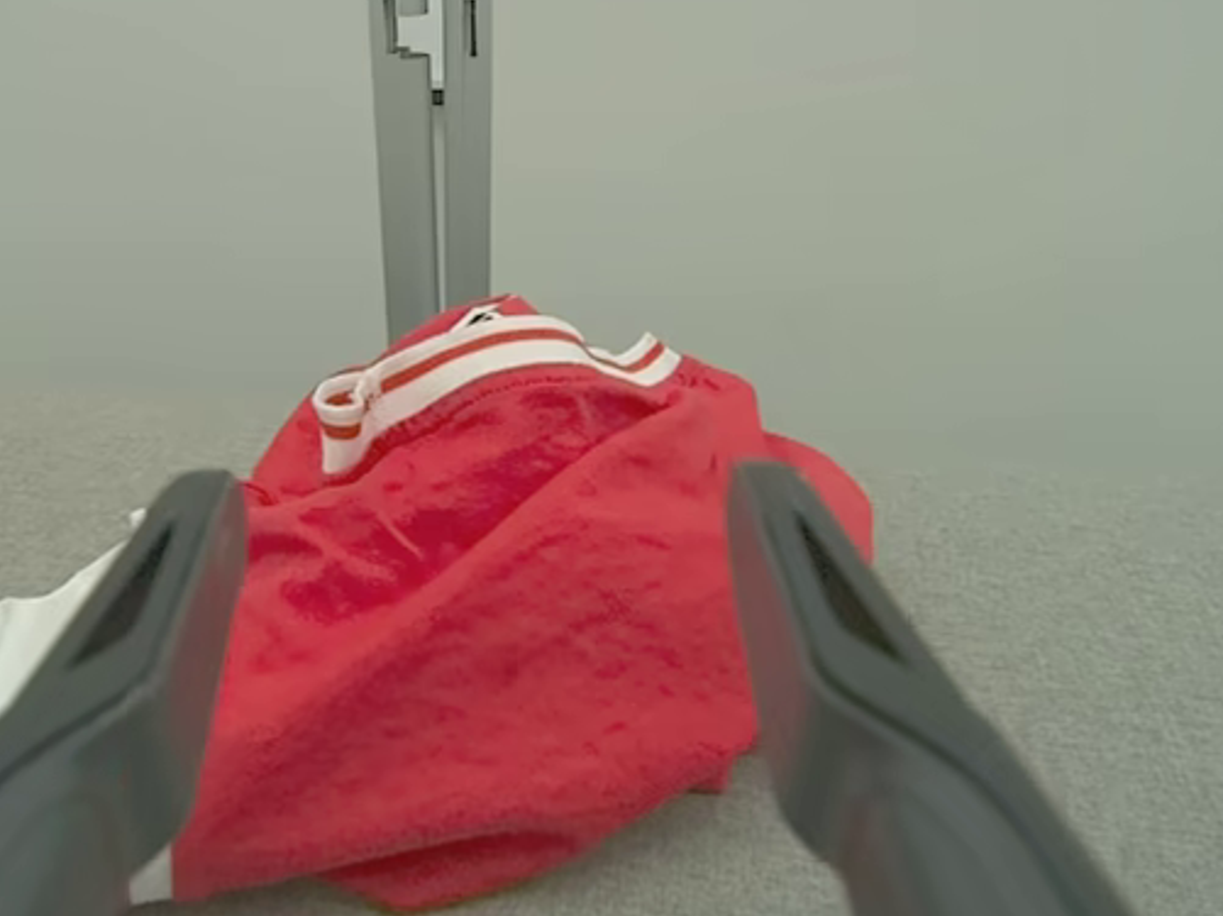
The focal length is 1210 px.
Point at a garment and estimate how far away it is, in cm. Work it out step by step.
Pixel: (489, 690)
Edge pixels: (482, 892), (591, 349)
Span in the image = sqrt((591 - 482)^2 + (892 - 349)^2) = 554 px
True span ≈ 13.2 cm
Distance = focal length * true span / span in the image = 1210 * 13.2 / 554 = 28.8 cm
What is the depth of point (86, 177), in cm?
86.2
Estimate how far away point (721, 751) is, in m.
0.270
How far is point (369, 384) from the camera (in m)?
0.303
